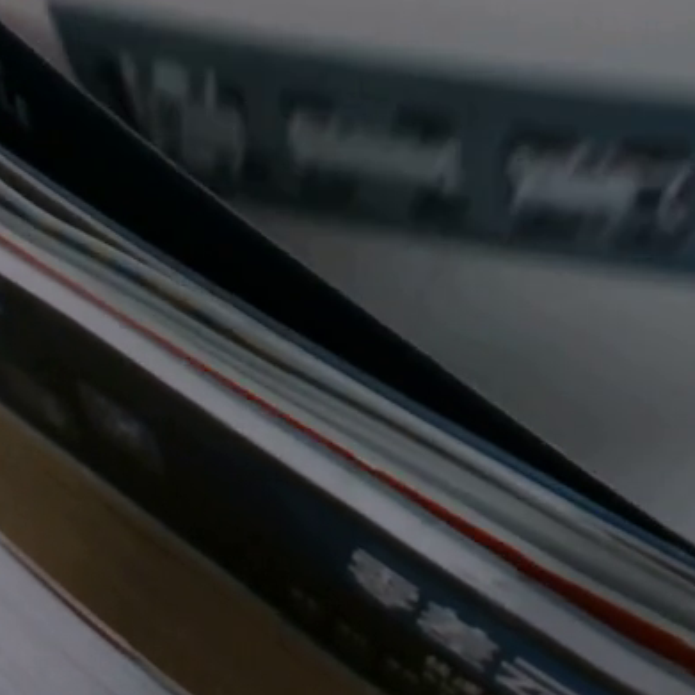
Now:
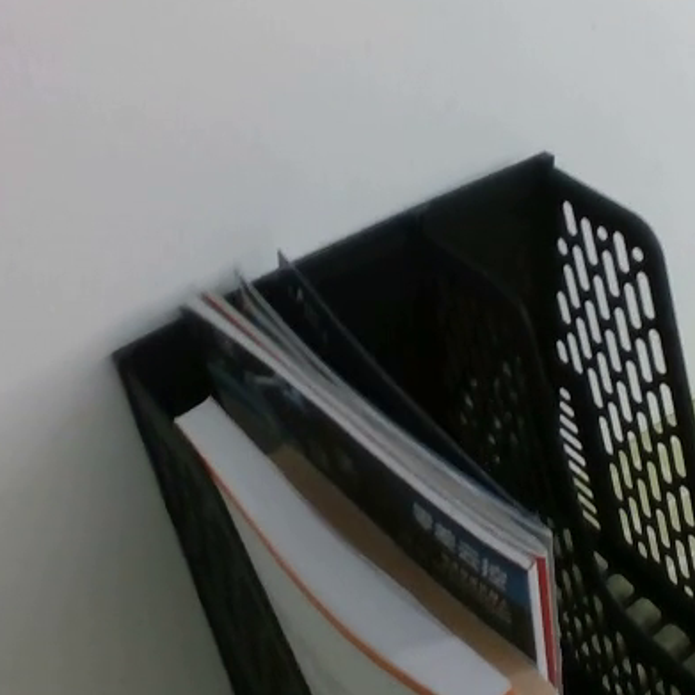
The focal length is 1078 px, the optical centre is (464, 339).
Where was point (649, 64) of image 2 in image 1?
out of view
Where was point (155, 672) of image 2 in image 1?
out of view
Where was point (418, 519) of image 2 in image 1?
[365, 583]
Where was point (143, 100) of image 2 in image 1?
out of view
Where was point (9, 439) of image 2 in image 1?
out of view
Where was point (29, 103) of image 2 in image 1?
out of view
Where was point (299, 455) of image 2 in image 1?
out of view
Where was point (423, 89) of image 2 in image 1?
out of view
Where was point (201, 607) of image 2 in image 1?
out of view
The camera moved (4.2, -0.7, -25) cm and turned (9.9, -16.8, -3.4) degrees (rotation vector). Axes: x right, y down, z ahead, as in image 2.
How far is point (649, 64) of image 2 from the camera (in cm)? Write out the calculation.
In image 1: out of view, so can't triangulate
Estimated depth ≈ 59.0 cm
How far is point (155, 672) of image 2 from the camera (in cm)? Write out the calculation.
In image 1: out of view, so can't triangulate
Estimated depth ≈ 61.6 cm
